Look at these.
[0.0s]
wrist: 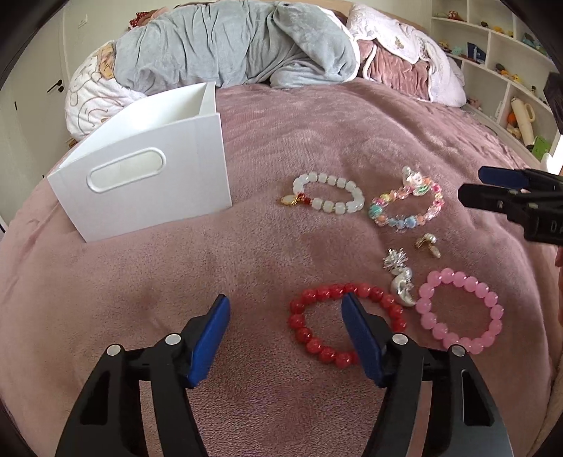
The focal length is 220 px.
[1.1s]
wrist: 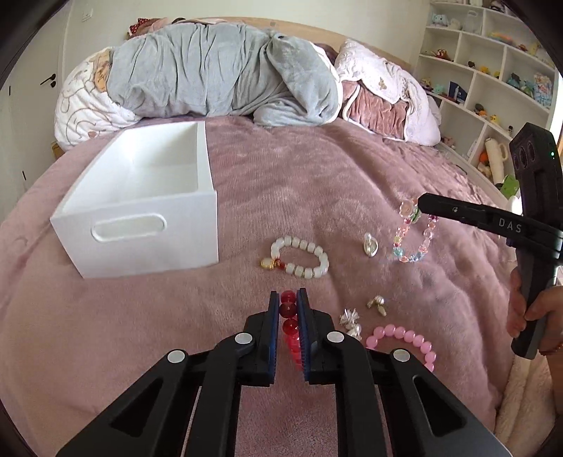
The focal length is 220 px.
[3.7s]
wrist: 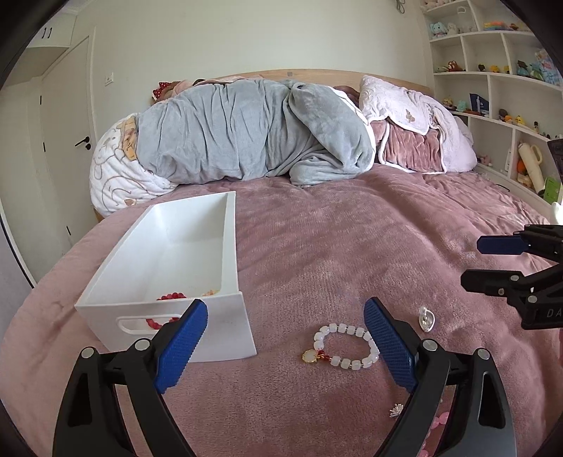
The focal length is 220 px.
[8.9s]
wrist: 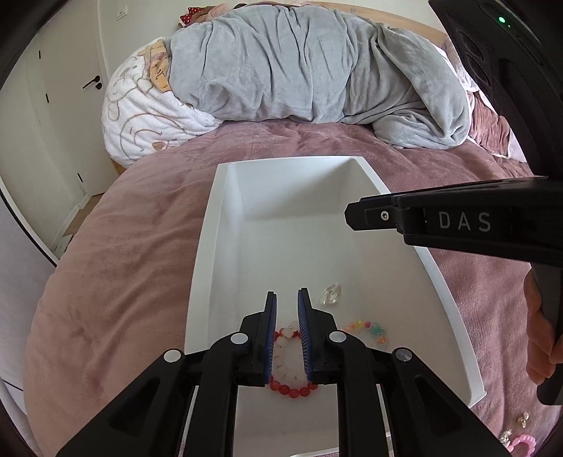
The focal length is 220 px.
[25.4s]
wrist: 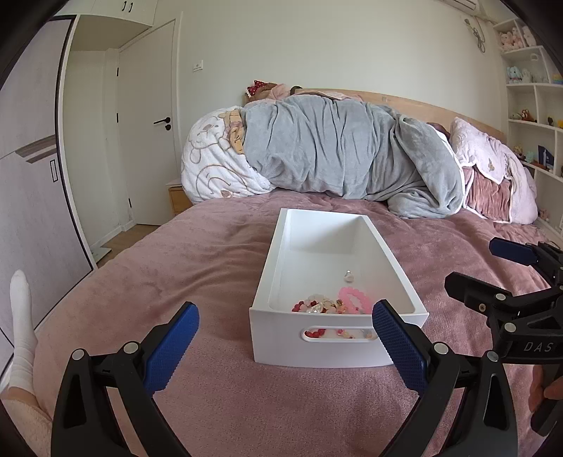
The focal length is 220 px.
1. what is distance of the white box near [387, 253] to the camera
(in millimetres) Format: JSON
{"answer_mm": 296}
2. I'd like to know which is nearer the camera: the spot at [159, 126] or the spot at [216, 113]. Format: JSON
{"answer": "spot at [216, 113]"}
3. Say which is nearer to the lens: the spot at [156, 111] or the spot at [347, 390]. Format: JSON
{"answer": "spot at [347, 390]"}
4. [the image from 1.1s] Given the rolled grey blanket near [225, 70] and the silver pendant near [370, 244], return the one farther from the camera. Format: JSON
{"answer": "rolled grey blanket"}
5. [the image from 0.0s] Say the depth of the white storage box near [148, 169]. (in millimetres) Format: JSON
{"answer_mm": 153}
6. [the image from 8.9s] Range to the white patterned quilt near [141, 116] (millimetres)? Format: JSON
{"answer_mm": 388}
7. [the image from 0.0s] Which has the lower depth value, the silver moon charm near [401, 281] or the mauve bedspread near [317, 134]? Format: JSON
{"answer": "silver moon charm"}
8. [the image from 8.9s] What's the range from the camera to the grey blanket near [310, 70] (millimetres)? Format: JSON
{"answer_mm": 423}
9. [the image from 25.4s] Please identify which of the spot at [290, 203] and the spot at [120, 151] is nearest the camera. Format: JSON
{"answer": "spot at [290, 203]"}
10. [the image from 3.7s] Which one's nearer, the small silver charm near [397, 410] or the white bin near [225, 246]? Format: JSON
{"answer": "small silver charm"}
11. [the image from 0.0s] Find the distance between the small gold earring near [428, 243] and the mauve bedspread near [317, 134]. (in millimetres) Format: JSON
{"answer_mm": 212}
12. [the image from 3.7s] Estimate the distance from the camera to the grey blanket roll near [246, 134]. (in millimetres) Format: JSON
{"answer_mm": 670}
